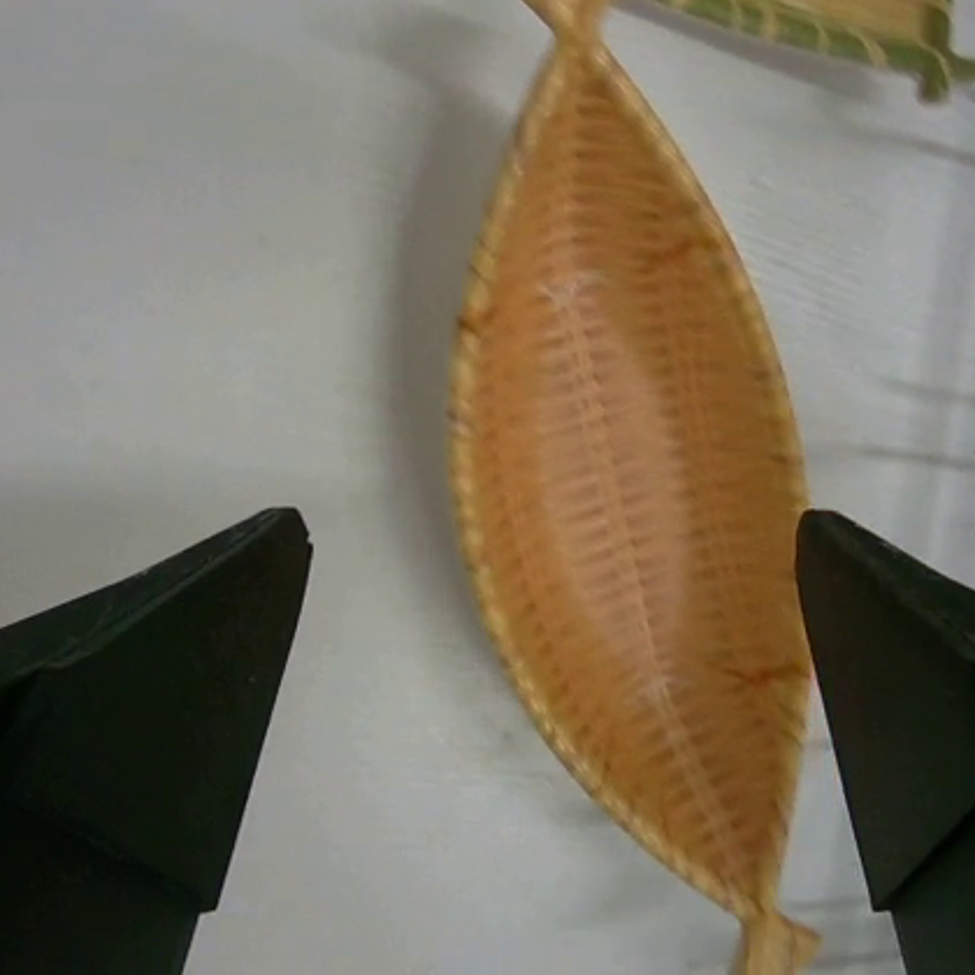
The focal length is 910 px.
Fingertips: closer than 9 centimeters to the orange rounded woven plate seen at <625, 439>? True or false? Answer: false
